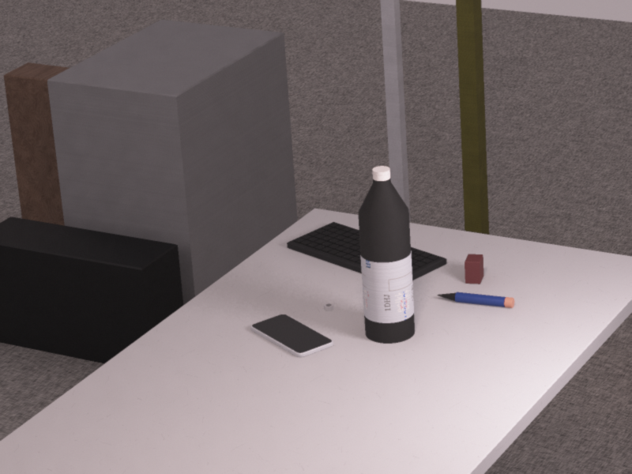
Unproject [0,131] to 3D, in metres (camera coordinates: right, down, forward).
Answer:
(-1.153, -0.385, 7.625)

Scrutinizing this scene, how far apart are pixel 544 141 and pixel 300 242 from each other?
127.66 inches

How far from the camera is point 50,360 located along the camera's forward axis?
583.9 centimetres

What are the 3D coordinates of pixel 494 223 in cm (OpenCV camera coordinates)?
(55.8, -4.1, 653.6)

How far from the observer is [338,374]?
3560 millimetres

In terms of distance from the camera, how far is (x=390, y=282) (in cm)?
361.3

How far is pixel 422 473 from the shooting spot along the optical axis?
323.1cm

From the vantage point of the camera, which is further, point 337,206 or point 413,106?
point 413,106

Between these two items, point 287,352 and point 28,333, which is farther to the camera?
point 28,333

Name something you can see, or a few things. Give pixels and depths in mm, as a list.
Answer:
- block (474, 268): 3853 mm
- bottle (386, 262): 3598 mm

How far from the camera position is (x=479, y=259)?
3.857 metres

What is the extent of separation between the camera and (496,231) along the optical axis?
21.270 feet

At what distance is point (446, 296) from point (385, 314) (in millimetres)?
201

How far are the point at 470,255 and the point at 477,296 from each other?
0.413 ft

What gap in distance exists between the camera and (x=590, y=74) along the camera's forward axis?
7.789 m

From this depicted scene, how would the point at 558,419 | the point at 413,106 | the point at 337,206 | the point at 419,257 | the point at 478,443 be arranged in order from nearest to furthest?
the point at 478,443
the point at 419,257
the point at 558,419
the point at 337,206
the point at 413,106

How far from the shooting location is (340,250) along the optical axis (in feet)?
13.149

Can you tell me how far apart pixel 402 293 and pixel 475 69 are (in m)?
2.400
